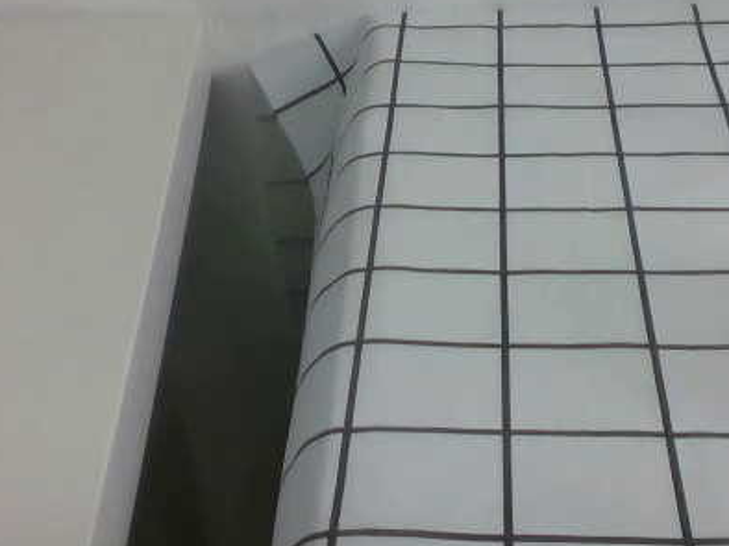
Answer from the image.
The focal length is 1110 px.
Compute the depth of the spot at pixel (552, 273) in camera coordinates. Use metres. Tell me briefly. 0.396 metres, roughly.
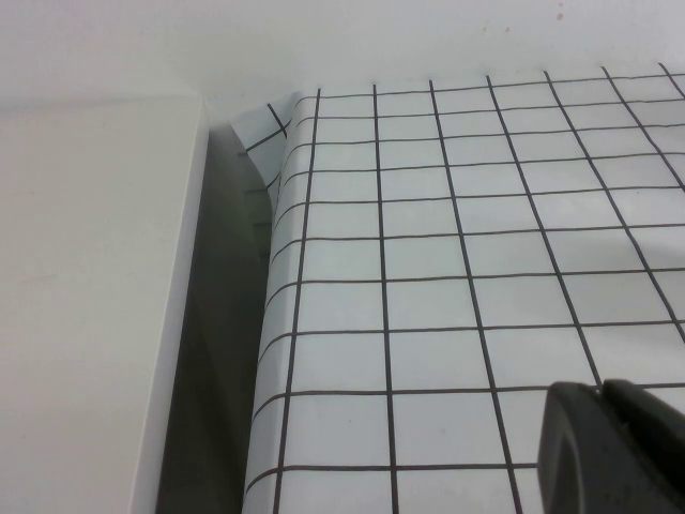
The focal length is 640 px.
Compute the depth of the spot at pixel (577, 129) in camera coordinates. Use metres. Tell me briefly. 0.479 metres, roughly.
